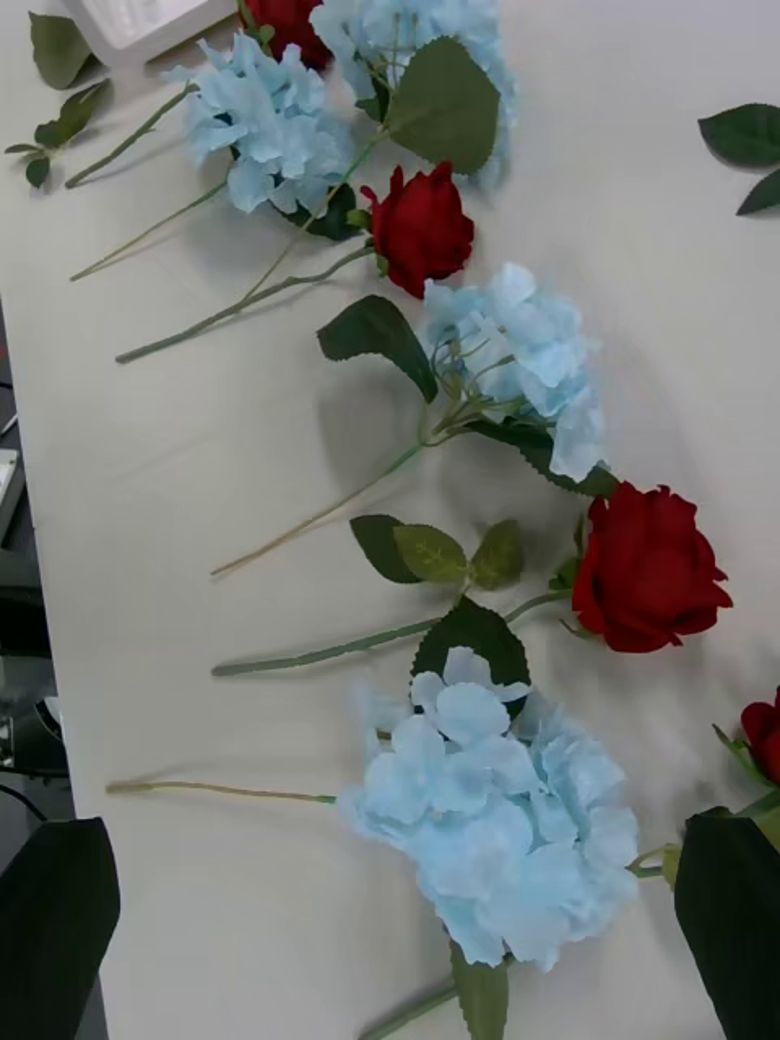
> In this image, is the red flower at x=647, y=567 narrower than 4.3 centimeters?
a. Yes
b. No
b
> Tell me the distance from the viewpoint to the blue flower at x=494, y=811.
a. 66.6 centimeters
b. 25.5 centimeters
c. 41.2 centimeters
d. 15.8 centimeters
b
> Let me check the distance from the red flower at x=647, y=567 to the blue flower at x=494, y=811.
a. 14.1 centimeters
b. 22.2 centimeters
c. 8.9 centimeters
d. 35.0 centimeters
a
